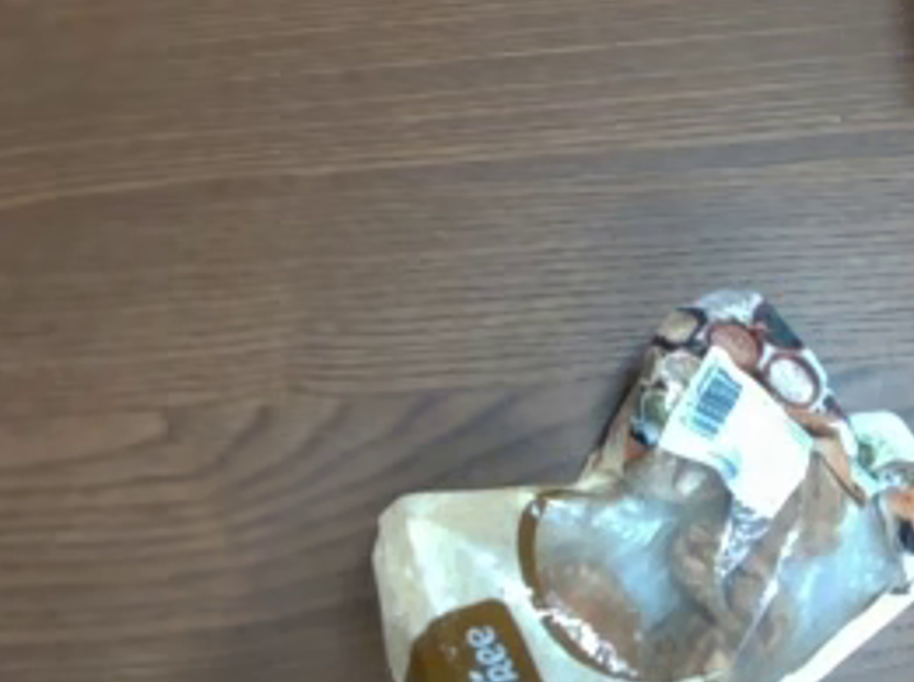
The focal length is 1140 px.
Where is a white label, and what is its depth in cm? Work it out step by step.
Pixel: (730, 431)
Opposite edges: (684, 394), (801, 477)
Span in the image = √((801 - 684)² + (477 - 394)²) = 143 px
True span ≈ 4.8 cm
Depth = focal length · true span / span in the image = 1140 · 4.8 / 143 = 38.3 cm
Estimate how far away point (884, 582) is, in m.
0.40
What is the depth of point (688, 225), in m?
0.44
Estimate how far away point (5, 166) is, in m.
0.44
